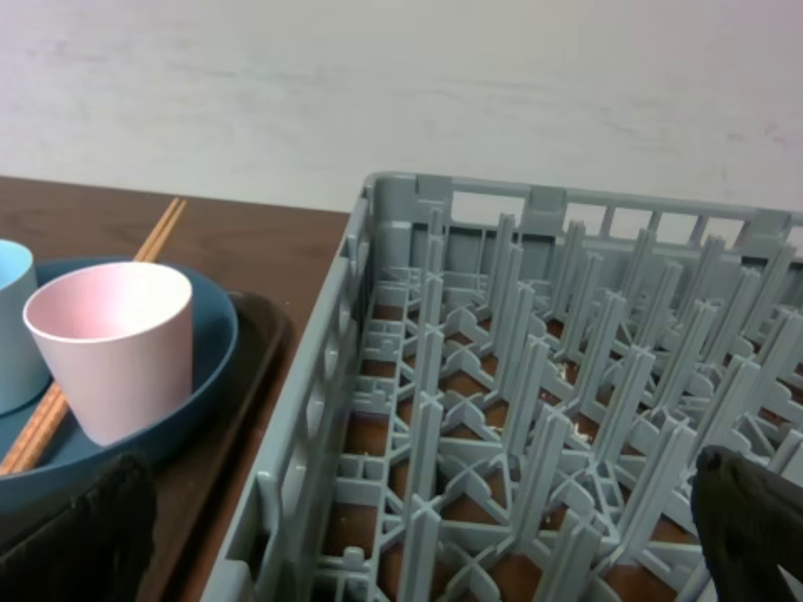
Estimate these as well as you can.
How far would the fingers have to move in a straight line to touch the pink cup?
1) 10.6 inches 2) 16.2 inches 3) 37.7 inches 4) 24.7 inches
Answer: 1
